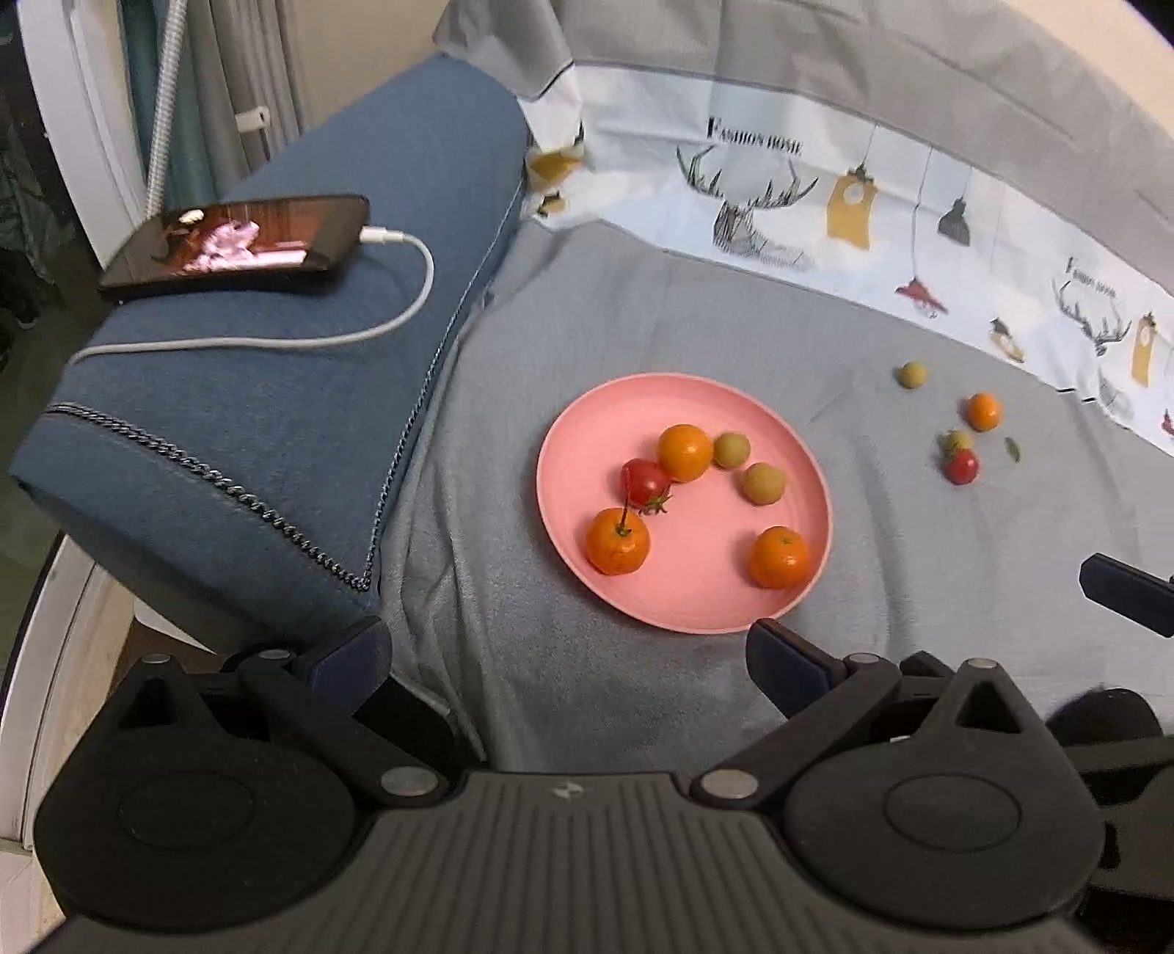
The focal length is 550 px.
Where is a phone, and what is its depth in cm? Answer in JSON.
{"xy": [258, 243], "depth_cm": 23.3}
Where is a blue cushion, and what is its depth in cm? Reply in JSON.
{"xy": [234, 485], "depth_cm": 19.3}
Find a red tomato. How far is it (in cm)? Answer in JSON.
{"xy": [646, 485], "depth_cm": 34.3}
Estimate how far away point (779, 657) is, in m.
0.119
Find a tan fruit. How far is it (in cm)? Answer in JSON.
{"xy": [764, 481], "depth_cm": 35.9}
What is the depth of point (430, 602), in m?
0.295
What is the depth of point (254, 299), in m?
0.228
